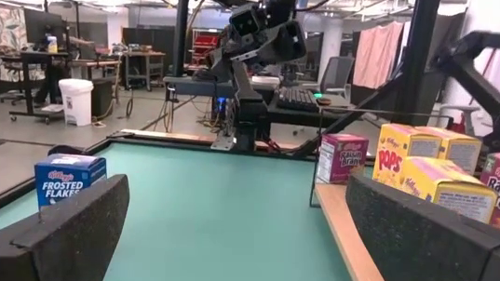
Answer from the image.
Question: Should the end effector go left or right so it's aligned with the yellow cereal box at (461,145)?
A: right
B: left
Answer: A: right

Question: Would the gripper still be short of the yellow cereal box at (461,145) after advancing 100 millimeters in the direction it points?
A: No
B: Yes
Answer: B: Yes

